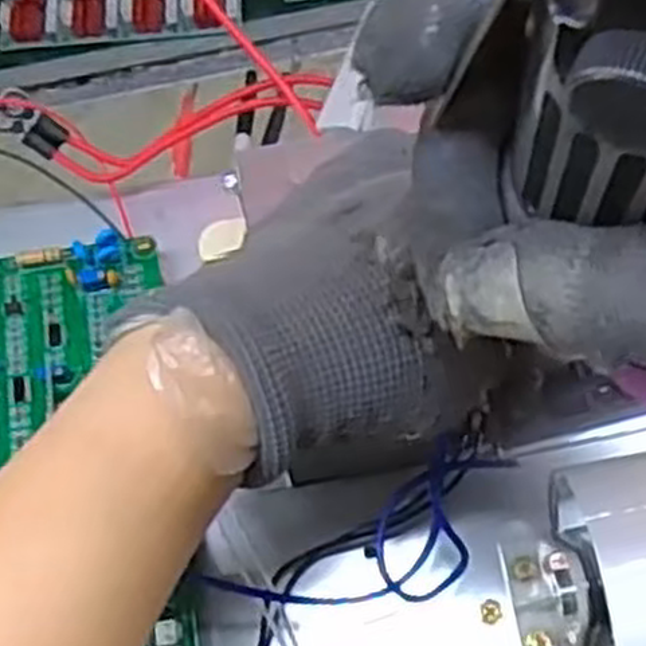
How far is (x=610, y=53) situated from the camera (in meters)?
0.128

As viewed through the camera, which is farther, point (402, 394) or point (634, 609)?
point (634, 609)

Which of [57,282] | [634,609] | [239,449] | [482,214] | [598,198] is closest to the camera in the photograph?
[598,198]

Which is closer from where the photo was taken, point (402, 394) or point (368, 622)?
point (402, 394)

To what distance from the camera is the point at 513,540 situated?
1.210 ft

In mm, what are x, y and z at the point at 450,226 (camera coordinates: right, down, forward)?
(24, -18, 191)

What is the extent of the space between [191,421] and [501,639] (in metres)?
0.188

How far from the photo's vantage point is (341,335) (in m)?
0.250

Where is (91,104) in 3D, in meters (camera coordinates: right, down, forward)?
(-0.173, -0.164, 0.766)

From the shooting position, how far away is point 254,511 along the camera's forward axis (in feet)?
1.250

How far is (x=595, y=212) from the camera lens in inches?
6.64

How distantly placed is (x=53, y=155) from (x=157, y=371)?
223mm

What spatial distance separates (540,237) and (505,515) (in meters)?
0.217

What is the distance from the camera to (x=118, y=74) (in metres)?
0.771

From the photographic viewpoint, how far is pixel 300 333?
244 mm

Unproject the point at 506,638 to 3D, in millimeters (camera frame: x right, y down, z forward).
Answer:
(66, 114, 361)

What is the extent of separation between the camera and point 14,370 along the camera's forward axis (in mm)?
390

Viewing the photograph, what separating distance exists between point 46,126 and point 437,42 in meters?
0.280

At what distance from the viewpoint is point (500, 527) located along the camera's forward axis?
37.0cm

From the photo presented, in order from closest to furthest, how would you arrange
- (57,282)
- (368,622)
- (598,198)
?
(598,198) < (368,622) < (57,282)

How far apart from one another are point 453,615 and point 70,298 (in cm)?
18.9

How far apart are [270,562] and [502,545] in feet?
0.285

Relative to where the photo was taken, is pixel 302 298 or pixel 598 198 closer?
pixel 598 198
